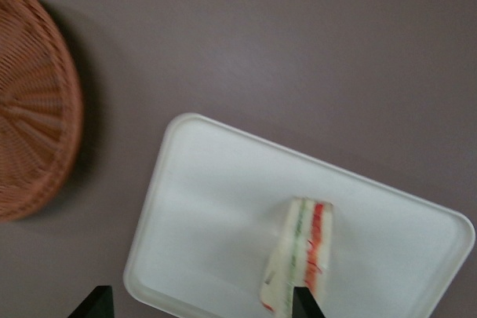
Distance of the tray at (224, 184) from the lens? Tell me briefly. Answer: About 37.7 centimetres.
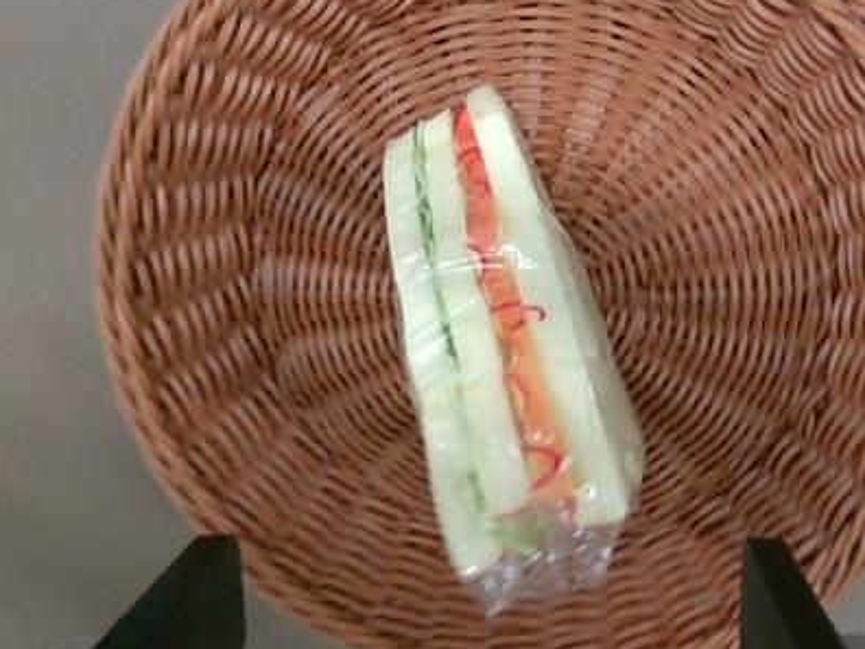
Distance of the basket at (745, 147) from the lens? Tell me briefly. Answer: About 29.9 centimetres.
